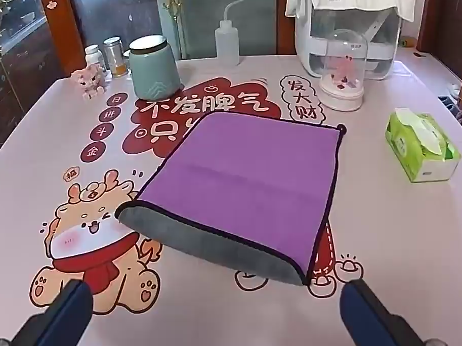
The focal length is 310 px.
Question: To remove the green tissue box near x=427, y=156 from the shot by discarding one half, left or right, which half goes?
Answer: right

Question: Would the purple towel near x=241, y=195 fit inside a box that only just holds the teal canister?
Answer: no

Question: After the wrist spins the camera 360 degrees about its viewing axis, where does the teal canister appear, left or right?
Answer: left

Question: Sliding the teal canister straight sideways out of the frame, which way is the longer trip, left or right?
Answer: right

